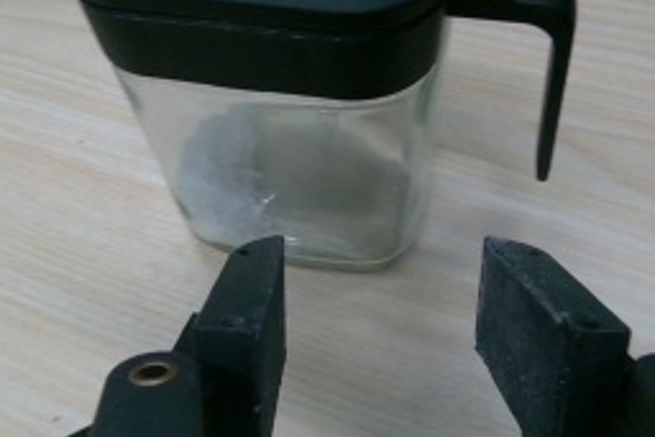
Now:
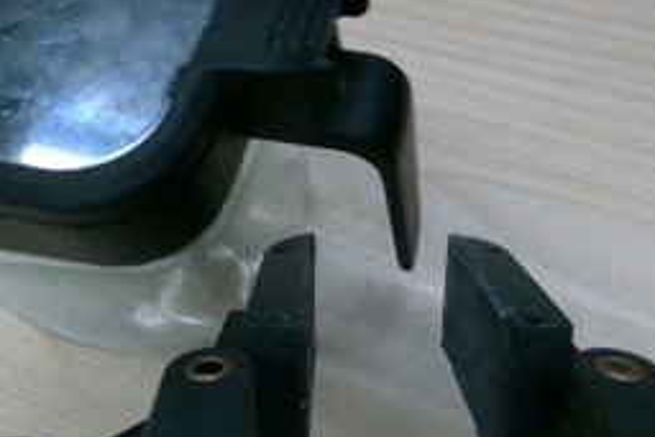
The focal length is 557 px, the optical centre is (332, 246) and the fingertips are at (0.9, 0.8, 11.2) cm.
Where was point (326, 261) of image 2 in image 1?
[449, 194]
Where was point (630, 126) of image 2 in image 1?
out of view
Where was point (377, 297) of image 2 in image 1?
[499, 220]
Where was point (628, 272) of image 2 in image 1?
out of view
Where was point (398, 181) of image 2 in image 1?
[567, 57]
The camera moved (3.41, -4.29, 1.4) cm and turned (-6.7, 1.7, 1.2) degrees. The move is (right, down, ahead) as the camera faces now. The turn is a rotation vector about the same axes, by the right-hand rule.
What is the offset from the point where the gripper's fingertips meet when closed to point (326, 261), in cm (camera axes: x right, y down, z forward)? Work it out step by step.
Match in image 1: (449, 194)
Lens distortion: small
Corrected for the turn = (449, 194) rotated by (6.7, -1.7, -1.2) degrees = (432, 125)
Parallax in y = 125 - 261 = -136 px
Pixels from centre = 125 - 246 = -121 px
Depth = (focal length × move down - pixels from centre × move ahead) / parallax = (557 × (-4.29) - (-121) × 1.4) / (-136) = (-2389.53 - (-169.4)) / (-136) = -2220.13 / (-136) = 16.3 cm
Right of the camera = (x - centre x) × depth / focal length = (326 - 332) × 16.3 / 557 = -0.2 cm
Down from the camera = (y - centre y) × depth / focal length = (261 - 246) × 16.3 / 557 = 0.4 cm
From the fingertips = (right, down, depth) - fingertips = (-0.2, 0.4, 16.3) - (0.9, 0.8, 11.2) = (-1.1, -0.4, 5.1) cm
Between the fingers? no
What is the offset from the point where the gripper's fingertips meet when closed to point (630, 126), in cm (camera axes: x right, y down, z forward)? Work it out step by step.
Match in image 1: out of view, so can't triangulate
Depth by eye ≈ 17.9 cm
Right of the camera = (x - centre x) × depth / focal length = (630 - 332) × 17.9 / 557 = 9.6 cm
Down from the camera = (y - centre y) × depth / focal length = (126 - 246) × 17.9 / 557 = -3.9 cm
From the fingertips = (right, down, depth) - fingertips = (9.6, -3.9, 17.9) - (0.9, 0.8, 11.2) = (8.7, -4.7, 6.7) cm
Between the fingers? no
